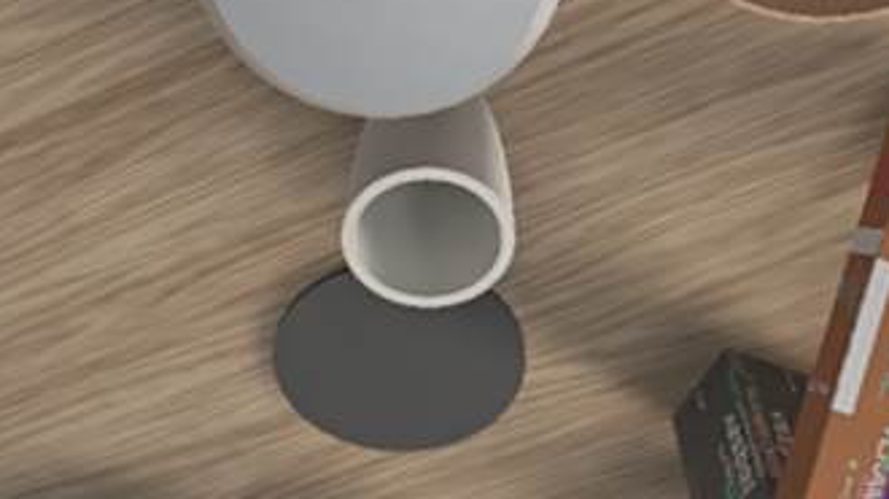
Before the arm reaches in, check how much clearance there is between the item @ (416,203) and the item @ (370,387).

3.8 cm.

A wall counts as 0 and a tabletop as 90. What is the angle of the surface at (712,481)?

0 degrees.

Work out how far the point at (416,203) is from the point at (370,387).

10.1 cm.

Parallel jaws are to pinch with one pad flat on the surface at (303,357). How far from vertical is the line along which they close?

0 degrees.

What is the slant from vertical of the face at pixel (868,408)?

54 degrees.

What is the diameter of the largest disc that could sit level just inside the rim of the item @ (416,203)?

4.1 cm.

